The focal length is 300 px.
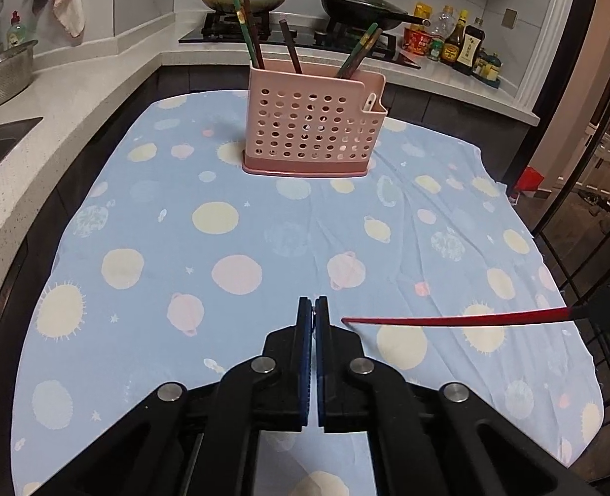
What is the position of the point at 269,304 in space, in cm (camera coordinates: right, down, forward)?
(-3.2, 5.2, 27.5)

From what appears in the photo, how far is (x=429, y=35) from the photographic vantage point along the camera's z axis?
947mm

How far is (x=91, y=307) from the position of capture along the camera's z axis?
0.234 meters

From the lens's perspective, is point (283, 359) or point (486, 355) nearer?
point (283, 359)

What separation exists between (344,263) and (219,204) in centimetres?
16.1

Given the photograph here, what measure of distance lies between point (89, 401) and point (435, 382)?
0.994ft

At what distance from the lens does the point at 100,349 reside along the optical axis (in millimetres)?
213

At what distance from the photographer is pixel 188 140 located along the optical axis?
16.61 inches

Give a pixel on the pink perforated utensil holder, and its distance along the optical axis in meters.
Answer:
(313, 123), 0.354 meters

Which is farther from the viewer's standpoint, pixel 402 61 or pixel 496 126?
pixel 496 126

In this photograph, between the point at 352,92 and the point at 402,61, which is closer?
the point at 352,92

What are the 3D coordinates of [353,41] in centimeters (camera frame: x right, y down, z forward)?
(16.5, -70.2, 85.6)

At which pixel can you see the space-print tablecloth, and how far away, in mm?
(239, 222), 334 mm

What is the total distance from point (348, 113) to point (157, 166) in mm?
267

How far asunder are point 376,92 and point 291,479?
0.461 m

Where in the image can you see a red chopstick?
[456,319]

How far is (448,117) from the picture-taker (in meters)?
0.849

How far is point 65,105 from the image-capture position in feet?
1.198

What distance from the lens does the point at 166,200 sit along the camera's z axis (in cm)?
33.8

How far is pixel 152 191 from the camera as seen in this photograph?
1.125ft
